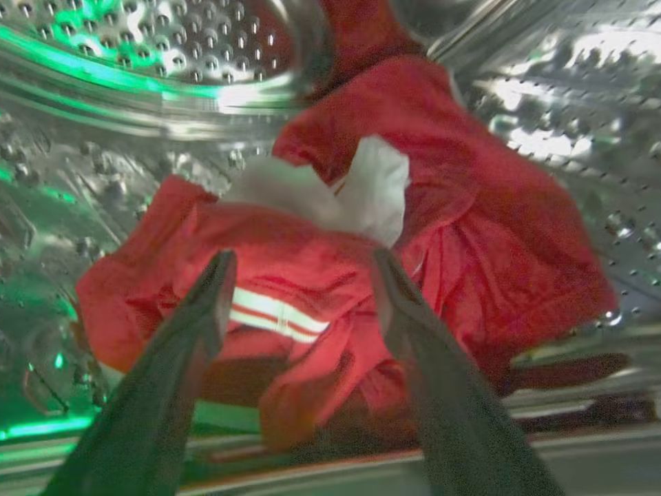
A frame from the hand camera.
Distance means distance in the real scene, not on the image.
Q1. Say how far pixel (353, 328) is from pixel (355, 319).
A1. roughly 0.4 cm

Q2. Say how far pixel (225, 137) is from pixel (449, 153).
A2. roughly 18.6 cm

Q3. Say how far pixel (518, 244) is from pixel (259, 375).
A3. roughly 15.0 cm

